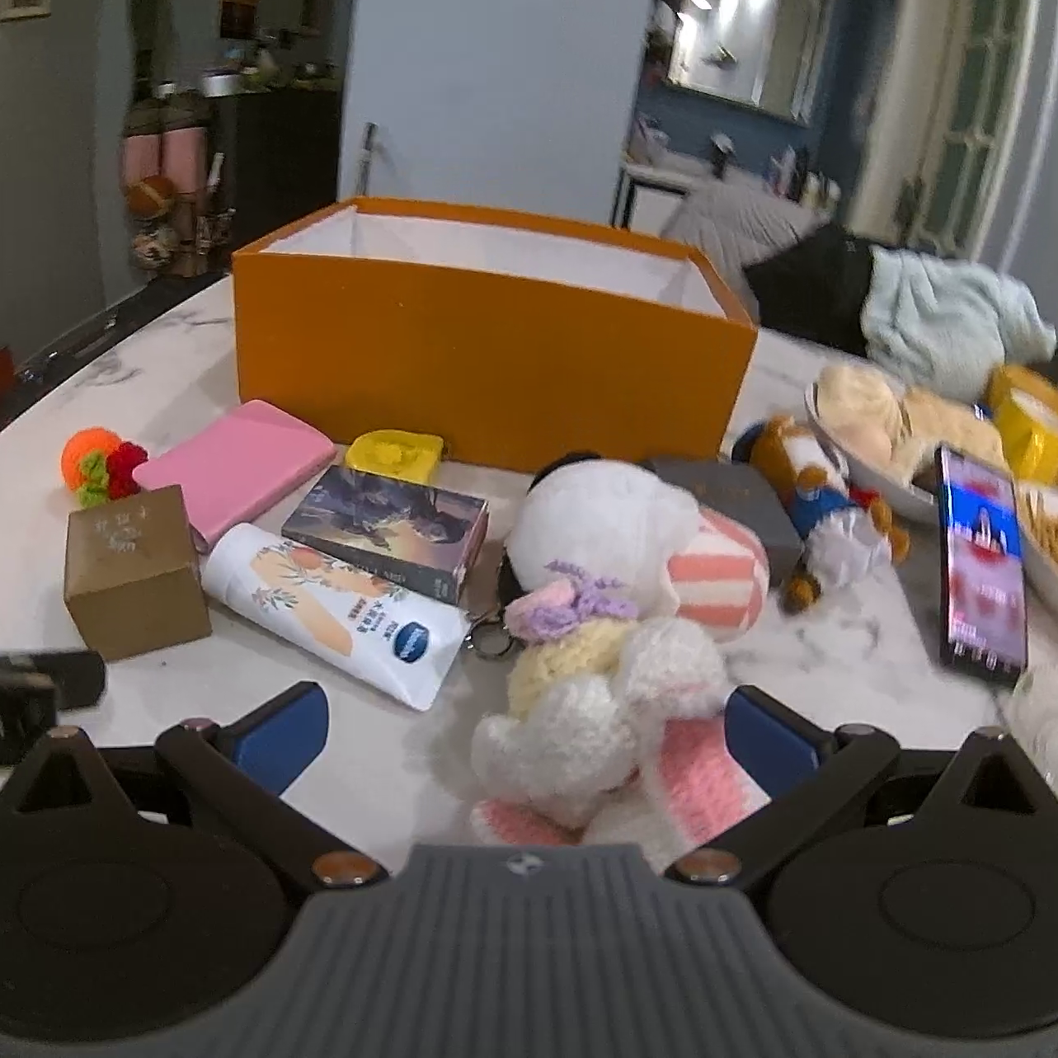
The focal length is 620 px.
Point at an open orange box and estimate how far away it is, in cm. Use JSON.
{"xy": [491, 366], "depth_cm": 32.4}
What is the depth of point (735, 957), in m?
0.042
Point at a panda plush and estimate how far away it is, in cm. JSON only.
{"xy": [606, 514], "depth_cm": 23.9}
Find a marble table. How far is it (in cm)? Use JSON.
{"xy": [853, 638], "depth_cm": 29.8}
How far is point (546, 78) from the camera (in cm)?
149.9
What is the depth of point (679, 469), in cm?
33.3
